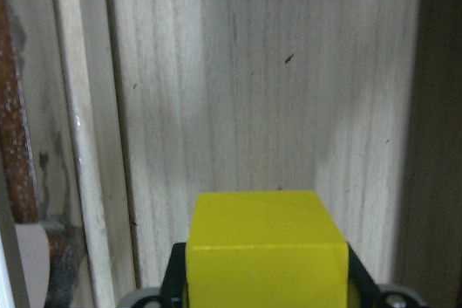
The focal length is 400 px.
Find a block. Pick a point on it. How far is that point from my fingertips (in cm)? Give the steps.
Where the fingertips would meet: at (260, 263), depth ≈ 16.0 cm
Block: at (268, 252), depth ≈ 12.4 cm
Forward = object depth - fingertip depth = 12.4 - 16.0 = -3.6 cm
Right of the fingertips ≈ 0.0 cm
Down from the fingertips ≈ -1.6 cm
Straight-line distance = √(forward² + right² + down²) = √((-3.6)² + 0.0² + (-1.6)²) = 3.9 cm
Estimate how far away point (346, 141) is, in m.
0.201
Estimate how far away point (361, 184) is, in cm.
20.7
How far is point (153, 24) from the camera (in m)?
0.180
